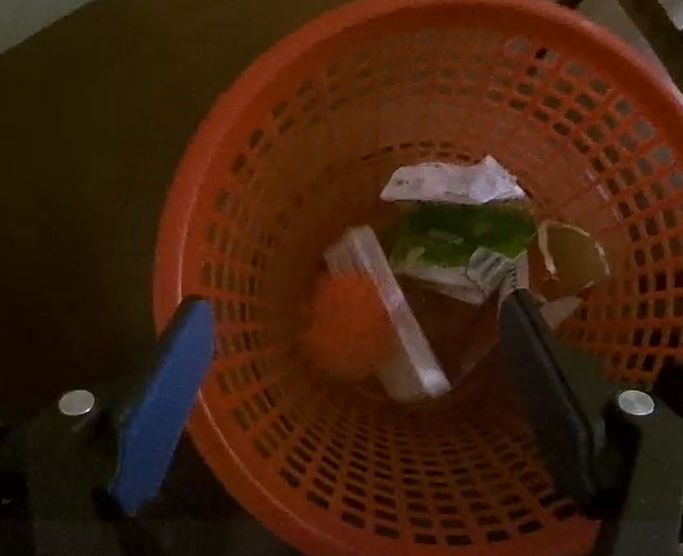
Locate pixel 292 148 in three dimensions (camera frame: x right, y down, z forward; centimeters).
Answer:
(-1.9, -4.9, 18.9)

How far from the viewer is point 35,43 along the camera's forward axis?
29.38 inches

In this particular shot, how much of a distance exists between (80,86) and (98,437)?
0.840 meters

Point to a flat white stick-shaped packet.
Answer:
(393,312)

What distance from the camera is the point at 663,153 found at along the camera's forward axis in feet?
0.558

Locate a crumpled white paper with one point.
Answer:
(451,180)

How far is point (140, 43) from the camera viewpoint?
2.437ft

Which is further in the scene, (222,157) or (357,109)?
(357,109)

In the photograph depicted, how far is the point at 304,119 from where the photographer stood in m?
0.183

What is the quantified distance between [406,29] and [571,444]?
14.2 centimetres

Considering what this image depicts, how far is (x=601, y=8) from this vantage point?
0.743 m

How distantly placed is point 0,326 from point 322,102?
0.755 metres

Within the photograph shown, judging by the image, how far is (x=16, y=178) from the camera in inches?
28.07

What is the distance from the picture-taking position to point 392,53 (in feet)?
0.565

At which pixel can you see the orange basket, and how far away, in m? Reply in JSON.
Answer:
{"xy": [274, 172], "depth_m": 0.190}

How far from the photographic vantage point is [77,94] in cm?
73.1

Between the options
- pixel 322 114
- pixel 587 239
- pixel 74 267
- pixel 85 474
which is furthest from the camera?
pixel 74 267

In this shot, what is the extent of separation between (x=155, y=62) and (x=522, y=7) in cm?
73.7

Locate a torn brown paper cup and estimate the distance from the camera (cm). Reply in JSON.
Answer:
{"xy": [570, 259], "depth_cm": 23.2}

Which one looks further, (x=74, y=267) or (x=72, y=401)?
(x=74, y=267)

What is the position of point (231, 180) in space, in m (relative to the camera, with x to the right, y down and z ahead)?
(-0.037, -0.032, 0.165)
